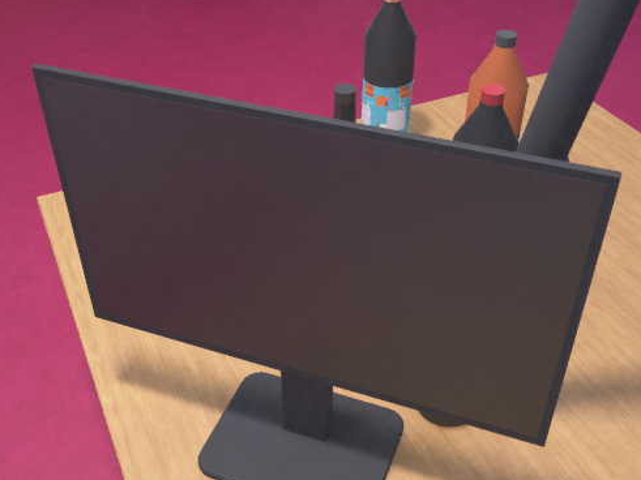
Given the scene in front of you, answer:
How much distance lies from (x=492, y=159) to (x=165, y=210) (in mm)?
343

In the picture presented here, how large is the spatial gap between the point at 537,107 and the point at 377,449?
17.93 inches

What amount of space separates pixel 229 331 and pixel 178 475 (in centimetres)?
19.6

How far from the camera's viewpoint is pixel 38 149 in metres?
2.723

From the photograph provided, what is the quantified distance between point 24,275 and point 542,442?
1.755 meters

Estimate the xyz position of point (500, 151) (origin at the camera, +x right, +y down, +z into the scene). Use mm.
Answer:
(143, -70, 631)

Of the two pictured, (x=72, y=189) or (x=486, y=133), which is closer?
(x=72, y=189)

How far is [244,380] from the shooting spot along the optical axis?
103.8 cm

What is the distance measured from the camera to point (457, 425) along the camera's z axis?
98.6 centimetres

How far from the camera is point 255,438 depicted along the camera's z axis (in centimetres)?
96.5

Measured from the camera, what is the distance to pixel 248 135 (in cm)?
70.7

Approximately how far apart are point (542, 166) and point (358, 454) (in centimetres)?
47.1

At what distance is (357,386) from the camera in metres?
0.862

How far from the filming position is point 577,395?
3.379 ft

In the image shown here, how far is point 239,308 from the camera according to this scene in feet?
2.801

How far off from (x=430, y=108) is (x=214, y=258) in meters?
0.910

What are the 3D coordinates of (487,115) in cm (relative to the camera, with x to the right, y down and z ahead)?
(21.8, -16.2, 103.4)

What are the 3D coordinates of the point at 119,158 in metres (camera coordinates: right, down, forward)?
(-0.200, -0.081, 0.783)

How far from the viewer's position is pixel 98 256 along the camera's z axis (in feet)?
2.913
